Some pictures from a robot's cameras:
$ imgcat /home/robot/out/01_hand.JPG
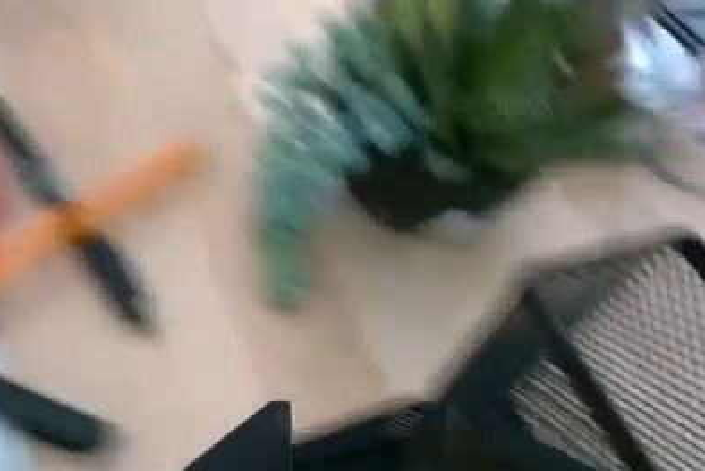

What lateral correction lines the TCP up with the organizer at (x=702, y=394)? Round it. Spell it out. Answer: Right: three inches
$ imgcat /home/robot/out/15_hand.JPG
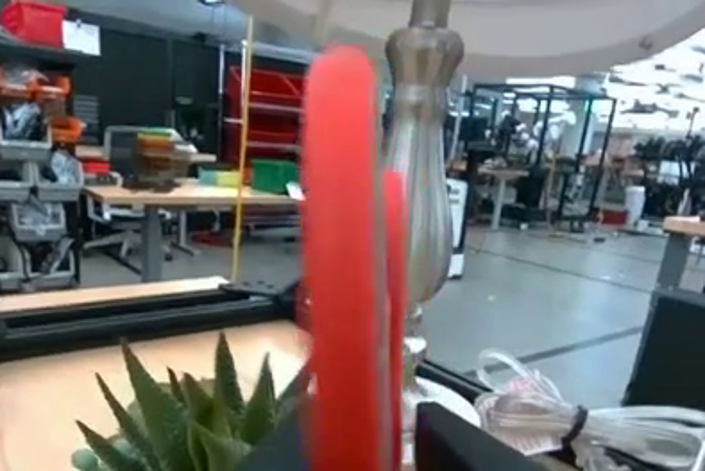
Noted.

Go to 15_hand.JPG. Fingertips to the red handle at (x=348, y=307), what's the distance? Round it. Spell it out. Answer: Two inches
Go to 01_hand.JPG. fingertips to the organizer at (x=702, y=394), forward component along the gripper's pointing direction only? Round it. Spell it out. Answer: One inch
